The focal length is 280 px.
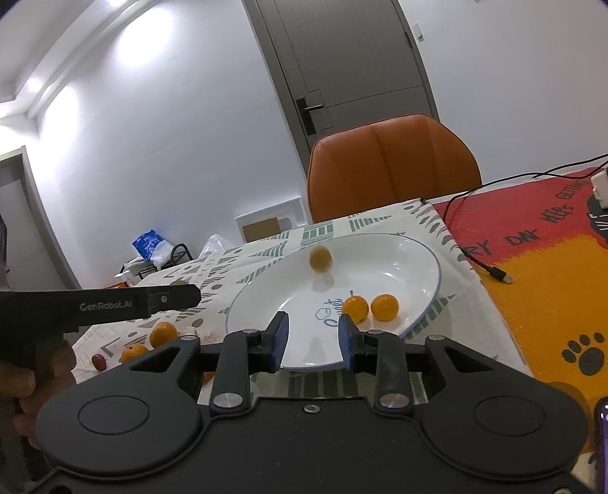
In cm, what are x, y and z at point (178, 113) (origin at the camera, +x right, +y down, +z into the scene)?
(-88.4, -90.9, 156.5)

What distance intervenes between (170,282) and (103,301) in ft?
1.480

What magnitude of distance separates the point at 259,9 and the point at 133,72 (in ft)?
3.254

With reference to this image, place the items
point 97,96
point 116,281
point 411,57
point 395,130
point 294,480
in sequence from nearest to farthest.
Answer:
point 294,480
point 395,130
point 411,57
point 97,96
point 116,281

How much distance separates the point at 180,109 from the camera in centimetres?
155.5

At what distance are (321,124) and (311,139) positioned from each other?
0.108m

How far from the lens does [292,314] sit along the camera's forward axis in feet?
0.973

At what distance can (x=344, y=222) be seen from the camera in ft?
1.654

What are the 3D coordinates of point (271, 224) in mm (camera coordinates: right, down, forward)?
(-261, -171, 1793)

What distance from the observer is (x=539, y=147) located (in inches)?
25.76

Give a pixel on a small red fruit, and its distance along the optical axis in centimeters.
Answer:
(99, 360), 29.7 centimeters

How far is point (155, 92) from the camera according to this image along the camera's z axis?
4.925 feet

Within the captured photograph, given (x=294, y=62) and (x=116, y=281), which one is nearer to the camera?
(x=294, y=62)

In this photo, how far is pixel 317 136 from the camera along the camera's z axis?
5.197 feet

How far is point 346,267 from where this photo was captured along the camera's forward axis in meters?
0.330

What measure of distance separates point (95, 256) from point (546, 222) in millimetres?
2960

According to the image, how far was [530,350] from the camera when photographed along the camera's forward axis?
156mm

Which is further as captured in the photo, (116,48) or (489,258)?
(116,48)
